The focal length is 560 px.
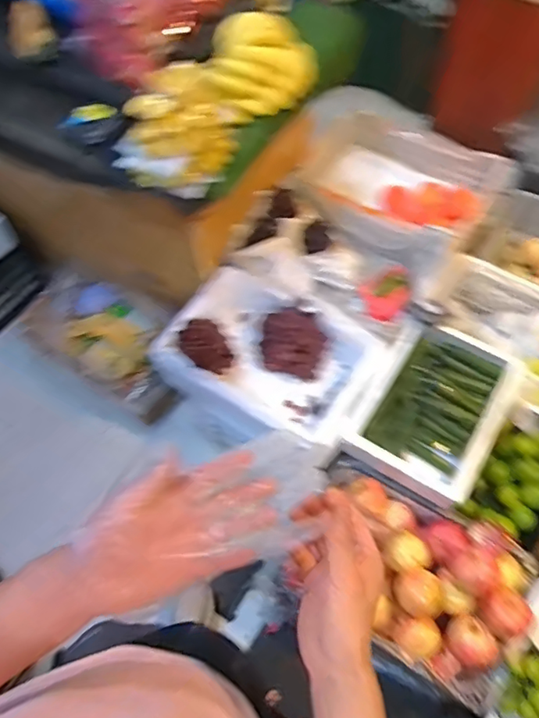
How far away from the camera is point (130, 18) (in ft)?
3.906

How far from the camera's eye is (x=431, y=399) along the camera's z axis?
1384mm

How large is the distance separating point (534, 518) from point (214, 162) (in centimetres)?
113.6

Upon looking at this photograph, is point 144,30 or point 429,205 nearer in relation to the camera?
point 144,30

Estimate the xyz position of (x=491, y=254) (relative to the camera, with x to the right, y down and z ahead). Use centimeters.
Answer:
(72.7, -34.1, 181.7)

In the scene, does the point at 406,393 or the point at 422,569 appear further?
the point at 406,393

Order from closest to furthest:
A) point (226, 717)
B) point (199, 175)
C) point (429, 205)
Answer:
point (226, 717), point (199, 175), point (429, 205)

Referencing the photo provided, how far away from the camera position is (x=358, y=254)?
160.2 cm

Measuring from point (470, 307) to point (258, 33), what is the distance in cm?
95.5

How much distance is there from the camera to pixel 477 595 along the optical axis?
1165 millimetres

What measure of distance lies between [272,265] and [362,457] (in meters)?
0.603

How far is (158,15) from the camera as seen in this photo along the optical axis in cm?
125.1

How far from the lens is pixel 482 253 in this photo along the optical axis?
1.803 m

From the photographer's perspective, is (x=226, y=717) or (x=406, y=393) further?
(x=406, y=393)

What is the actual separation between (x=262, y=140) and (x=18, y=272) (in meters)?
1.244

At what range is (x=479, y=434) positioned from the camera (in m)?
1.276

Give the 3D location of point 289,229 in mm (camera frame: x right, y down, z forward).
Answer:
(57, -367, 1577)

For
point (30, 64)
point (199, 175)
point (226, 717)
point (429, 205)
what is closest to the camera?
point (226, 717)

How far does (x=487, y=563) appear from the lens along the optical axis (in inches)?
45.36

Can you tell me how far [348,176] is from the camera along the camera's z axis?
1.961m

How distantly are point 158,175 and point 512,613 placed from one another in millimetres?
1149

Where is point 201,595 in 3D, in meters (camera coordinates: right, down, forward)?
(-0.191, 0.662, 1.551)

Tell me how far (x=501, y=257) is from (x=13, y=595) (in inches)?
73.07
